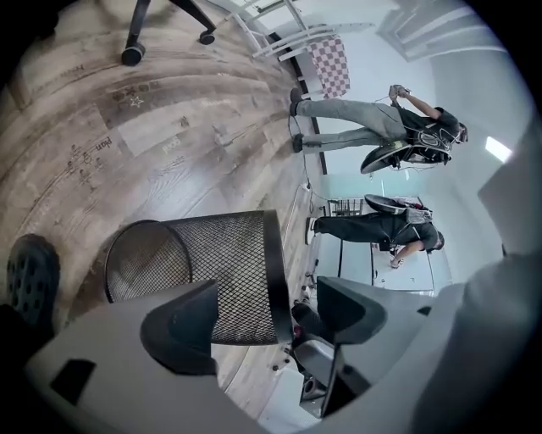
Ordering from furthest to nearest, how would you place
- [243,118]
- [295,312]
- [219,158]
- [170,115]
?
[243,118] > [219,158] > [170,115] > [295,312]

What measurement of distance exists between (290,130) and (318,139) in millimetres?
283

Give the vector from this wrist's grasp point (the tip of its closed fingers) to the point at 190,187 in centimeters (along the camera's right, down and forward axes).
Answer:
(-22.9, -14.3, 22.3)

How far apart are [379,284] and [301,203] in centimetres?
136.4

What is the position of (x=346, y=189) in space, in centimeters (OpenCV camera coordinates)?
(169.5, -63.0, 245.5)

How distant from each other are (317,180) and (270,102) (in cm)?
152.3

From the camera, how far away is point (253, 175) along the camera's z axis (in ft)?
1.923

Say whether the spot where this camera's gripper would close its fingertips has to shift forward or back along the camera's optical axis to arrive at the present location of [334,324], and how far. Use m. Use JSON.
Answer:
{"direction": "back", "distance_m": 0.050}

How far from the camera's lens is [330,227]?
1.279 metres

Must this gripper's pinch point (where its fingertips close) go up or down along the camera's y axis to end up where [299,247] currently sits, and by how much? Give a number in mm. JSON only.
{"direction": "down", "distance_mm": 217}

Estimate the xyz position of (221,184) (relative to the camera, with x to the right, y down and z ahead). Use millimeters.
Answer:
(-162, -121, 428)

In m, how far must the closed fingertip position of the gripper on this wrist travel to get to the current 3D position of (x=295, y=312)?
0.077

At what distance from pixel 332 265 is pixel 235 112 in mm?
2213

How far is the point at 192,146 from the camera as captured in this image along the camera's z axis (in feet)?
1.061

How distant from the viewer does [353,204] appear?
3114mm

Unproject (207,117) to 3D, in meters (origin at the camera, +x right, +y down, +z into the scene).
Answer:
(-0.210, -0.352, 0.350)

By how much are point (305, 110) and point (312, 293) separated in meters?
2.044

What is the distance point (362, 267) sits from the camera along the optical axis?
1.398m

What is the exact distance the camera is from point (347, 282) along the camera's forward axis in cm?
6.6

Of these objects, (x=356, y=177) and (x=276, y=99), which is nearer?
(x=276, y=99)

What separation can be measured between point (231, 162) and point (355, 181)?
106.55 inches

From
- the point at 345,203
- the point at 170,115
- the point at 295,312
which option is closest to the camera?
the point at 295,312

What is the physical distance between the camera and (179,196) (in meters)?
0.306

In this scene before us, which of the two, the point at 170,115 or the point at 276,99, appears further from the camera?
the point at 276,99

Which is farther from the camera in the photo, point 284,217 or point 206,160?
point 284,217

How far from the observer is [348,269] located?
4.840ft

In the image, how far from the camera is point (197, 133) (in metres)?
0.332
